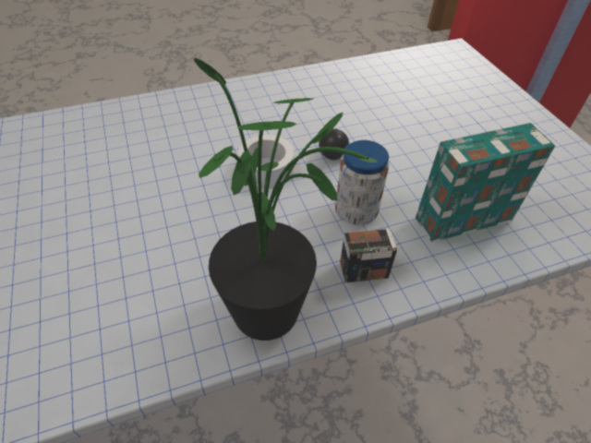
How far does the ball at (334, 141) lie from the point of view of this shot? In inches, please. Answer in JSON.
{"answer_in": 35.0}

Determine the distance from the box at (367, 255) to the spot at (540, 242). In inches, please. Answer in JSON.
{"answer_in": 13.6}

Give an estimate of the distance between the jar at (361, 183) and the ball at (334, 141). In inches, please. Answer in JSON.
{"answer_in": 7.2}

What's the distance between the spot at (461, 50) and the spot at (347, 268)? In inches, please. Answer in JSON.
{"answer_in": 33.6}

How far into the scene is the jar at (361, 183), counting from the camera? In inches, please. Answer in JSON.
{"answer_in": 29.0}

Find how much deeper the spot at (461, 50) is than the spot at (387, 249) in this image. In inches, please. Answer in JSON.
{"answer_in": 22.0}

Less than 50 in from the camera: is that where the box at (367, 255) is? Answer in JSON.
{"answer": true}

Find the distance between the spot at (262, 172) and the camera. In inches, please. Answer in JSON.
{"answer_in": 33.3}

